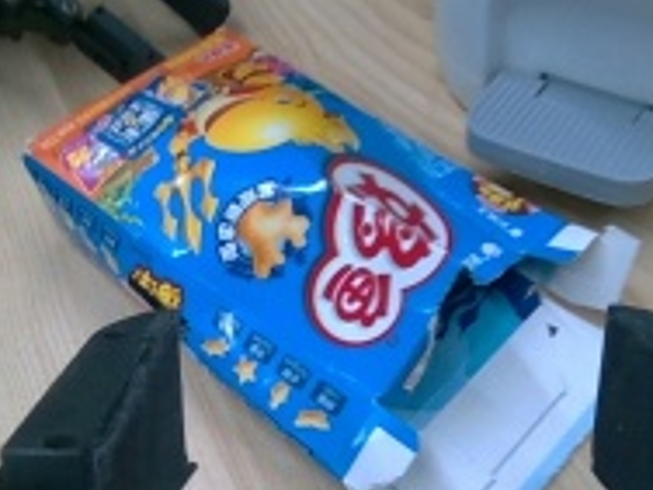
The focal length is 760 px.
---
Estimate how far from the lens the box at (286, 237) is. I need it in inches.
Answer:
About 8.4 inches.
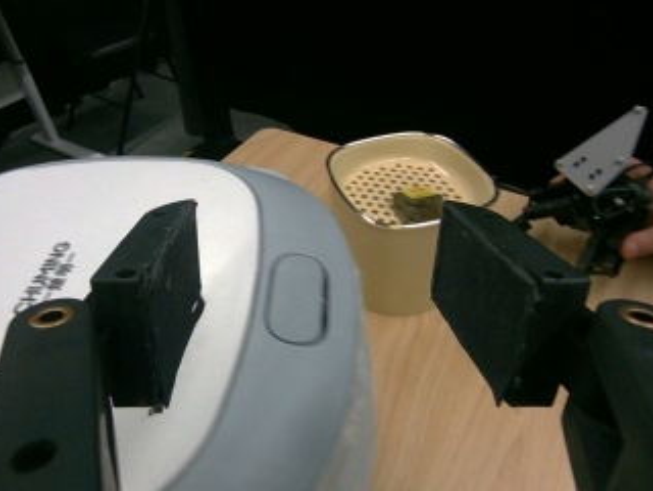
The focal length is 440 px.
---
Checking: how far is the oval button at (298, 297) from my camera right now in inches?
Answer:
Its depth is about 6.2 inches.
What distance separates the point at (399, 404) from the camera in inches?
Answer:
The point at (399, 404) sits about 15.6 inches away.
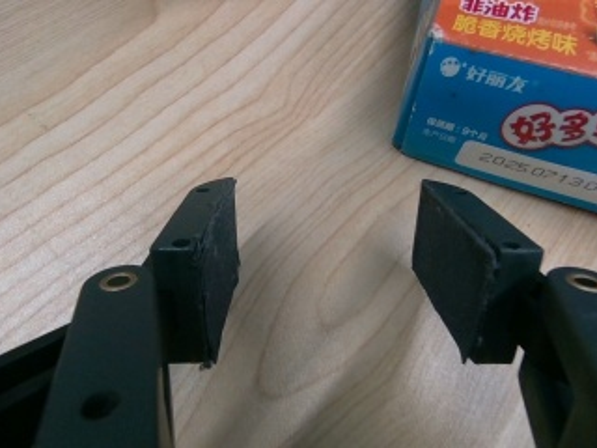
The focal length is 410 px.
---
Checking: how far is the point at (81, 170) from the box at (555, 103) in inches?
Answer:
My estimate is 5.1 inches.
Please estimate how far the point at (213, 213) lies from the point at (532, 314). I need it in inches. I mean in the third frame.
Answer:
Best guess: 2.3 inches.
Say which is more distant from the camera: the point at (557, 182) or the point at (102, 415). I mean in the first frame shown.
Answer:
The more distant is the point at (557, 182).
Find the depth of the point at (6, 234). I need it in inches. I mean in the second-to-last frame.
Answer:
6.9 inches.
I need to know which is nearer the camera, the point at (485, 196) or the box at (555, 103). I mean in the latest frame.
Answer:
the box at (555, 103)
